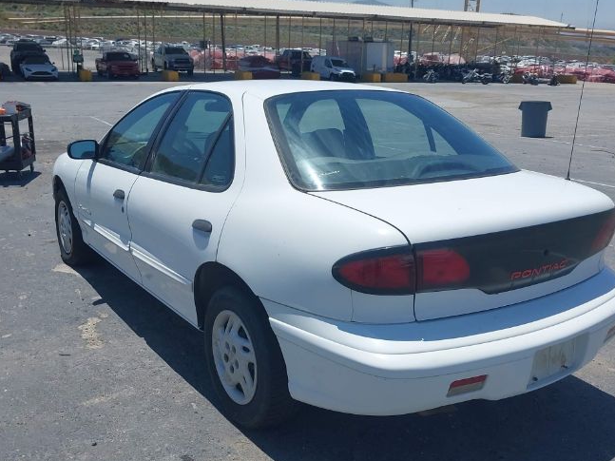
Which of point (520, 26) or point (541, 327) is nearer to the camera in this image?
point (541, 327)

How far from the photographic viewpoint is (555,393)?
3.83 metres

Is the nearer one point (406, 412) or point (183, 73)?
point (406, 412)

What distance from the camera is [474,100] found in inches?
1205

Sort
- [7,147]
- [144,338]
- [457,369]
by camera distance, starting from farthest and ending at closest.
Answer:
[7,147], [144,338], [457,369]

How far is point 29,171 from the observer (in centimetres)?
1040

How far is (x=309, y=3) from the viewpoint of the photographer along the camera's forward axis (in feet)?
151

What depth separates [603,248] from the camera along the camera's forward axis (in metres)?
3.42

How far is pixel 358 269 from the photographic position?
8.74 feet

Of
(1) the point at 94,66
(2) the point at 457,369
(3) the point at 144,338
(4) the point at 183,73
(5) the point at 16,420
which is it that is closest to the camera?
(2) the point at 457,369

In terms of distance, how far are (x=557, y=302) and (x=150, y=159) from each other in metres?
2.57

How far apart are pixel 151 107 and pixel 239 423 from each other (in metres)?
2.37

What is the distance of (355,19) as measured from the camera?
46509mm

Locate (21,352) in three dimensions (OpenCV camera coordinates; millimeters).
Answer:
(-1820, 775, 4263)

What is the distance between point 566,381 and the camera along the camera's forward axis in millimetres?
3973

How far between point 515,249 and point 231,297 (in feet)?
4.36

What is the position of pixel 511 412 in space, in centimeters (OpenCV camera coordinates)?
(110, 99, 360)

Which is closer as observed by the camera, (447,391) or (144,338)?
(447,391)

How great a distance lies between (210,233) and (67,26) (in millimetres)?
43219

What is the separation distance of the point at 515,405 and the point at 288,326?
62.0 inches

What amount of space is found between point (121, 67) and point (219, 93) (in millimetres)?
36776

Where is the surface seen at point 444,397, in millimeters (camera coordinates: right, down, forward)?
(551, 674, 2689)

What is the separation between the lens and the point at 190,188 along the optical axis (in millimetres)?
3728
